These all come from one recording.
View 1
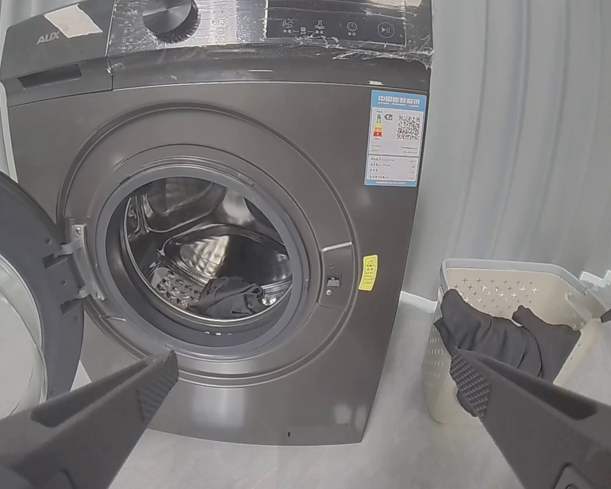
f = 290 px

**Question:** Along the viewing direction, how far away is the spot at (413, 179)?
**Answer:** The camera is 338 mm from the spot at (413, 179).

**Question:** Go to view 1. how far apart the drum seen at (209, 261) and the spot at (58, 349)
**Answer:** 413 mm or so.

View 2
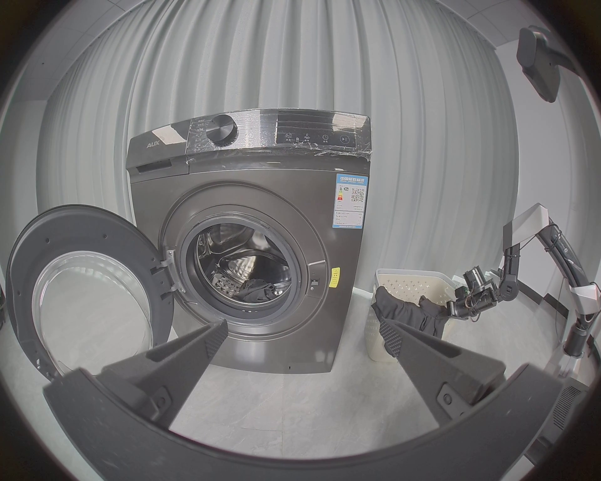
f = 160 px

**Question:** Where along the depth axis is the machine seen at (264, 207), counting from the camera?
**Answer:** Its depth is about 333 mm.

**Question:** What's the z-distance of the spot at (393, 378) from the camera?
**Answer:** Around 487 mm.

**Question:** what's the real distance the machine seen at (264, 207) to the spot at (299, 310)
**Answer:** I'd say 283 mm.

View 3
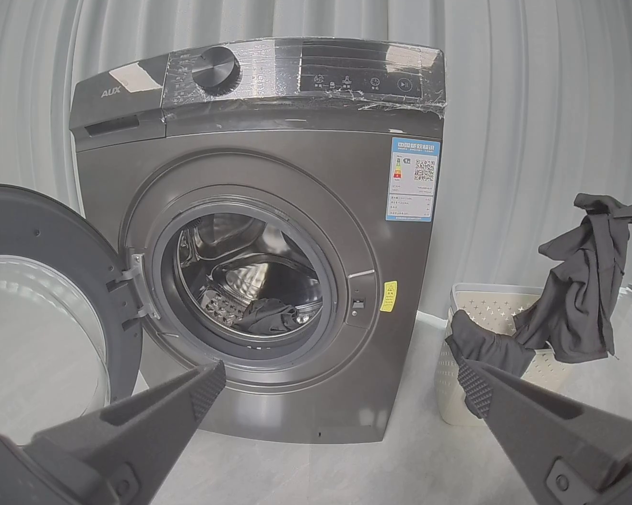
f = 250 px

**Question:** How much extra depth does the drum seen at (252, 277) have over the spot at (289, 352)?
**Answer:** 278 mm behind.

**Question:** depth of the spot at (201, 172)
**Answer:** About 330 mm.

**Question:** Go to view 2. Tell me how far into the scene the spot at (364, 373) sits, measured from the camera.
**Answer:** It's roughly 531 mm from the lens.

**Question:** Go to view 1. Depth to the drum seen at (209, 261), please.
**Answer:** I'd estimate 727 mm.

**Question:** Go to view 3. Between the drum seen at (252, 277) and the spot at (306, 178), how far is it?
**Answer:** Best guess: 477 mm.

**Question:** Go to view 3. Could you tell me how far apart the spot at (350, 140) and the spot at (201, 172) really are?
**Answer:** That's roughly 211 mm.

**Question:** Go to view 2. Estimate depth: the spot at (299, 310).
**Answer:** About 420 mm from the camera.

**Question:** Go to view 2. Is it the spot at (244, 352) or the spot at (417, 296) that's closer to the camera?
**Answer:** That would be the spot at (244, 352).

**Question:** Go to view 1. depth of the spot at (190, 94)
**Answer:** Maybe 290 mm.

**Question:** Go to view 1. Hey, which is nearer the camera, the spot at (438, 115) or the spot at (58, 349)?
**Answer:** Should be the spot at (58, 349).

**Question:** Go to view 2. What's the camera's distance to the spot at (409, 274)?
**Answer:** Roughly 669 mm.

